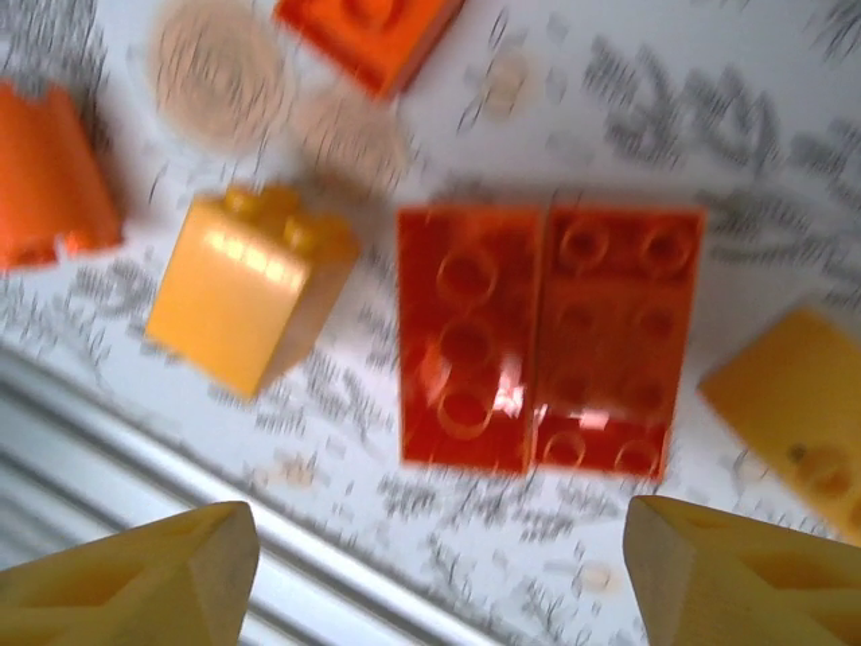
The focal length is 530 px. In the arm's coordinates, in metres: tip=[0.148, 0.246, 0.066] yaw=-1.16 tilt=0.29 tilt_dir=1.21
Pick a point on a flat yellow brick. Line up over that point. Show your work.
Flat yellow brick: at (794, 404)
Spot straight below the gripper: (469, 438)
Error right in the picture: about 0.073 m
Error up in the picture: about 0.010 m
Picture right, in the arm's axes = (cos(yaw), sin(yaw)) = (cos(-1.16), sin(-1.16)) = (0.399, -0.917)
Picture up, in the arm's axes = (-sin(yaw), cos(yaw)) = (0.917, 0.399)
Move = error right * picture right + error up * picture up = 0.073 * (0.399, -0.917) + 0.010 * (0.917, 0.399) = (0.038, -0.063) m
Goal = tip + move = (0.148, 0.246) + (0.038, -0.063) = (0.186, 0.183) m
Distance to move = sqrt(0.038^2 + (-0.063)^2) = 0.074 m
Lined up before moving (within 0.02 m)? 0.074 >= 0.02, so no
